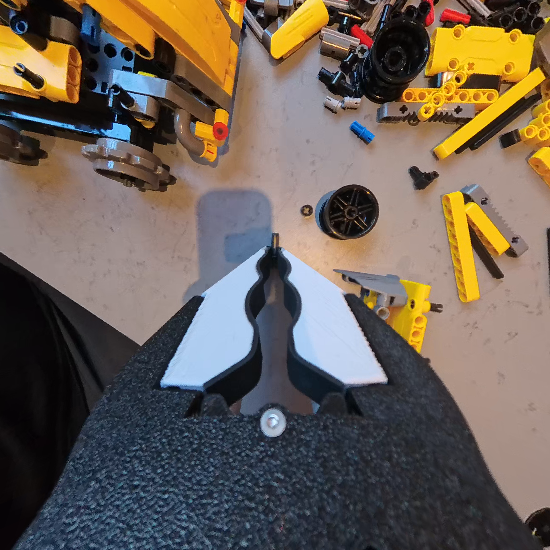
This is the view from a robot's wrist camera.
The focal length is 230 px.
- More than 0.3 m between the camera and the point at (344, 86)? Yes or no?
- No
- Is the point at (98, 383) at a shallower depth than the point at (161, 301)? Yes or no?
- No
- What's the z-distance of the point at (474, 62) from the camera? Roughly is fine. Answer in a sentence.
- Seen from the camera, the point at (474, 62) lies at a depth of 0.13 m.
- The point at (294, 417) and the point at (434, 286): which one is nearer to the camera? Answer in a sentence.
- Comparing how far the point at (294, 417) and the point at (434, 286) are from the camera, the nearer is the point at (294, 417).
